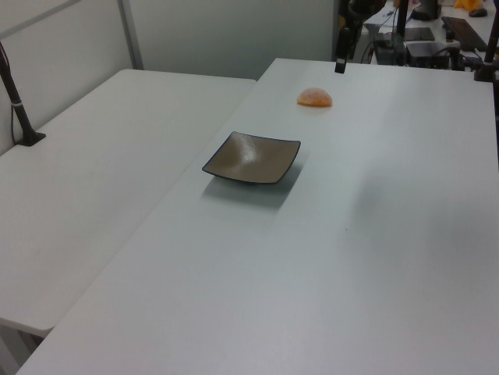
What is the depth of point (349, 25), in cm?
101.2
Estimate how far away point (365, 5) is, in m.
0.985
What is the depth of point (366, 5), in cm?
98.7
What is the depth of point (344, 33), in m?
0.996
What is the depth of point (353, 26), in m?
1.011
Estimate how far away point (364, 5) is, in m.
0.987
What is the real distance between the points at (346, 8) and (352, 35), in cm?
5.9
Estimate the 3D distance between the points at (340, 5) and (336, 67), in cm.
13.0
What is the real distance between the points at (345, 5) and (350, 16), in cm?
2.4
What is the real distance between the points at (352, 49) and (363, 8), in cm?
13.9
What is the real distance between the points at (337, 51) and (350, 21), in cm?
6.7
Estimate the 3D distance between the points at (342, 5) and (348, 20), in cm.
3.4
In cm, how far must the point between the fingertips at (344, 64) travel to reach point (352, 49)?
4.9
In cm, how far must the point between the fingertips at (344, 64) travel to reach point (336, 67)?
5.1
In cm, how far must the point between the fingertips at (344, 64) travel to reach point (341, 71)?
5.6
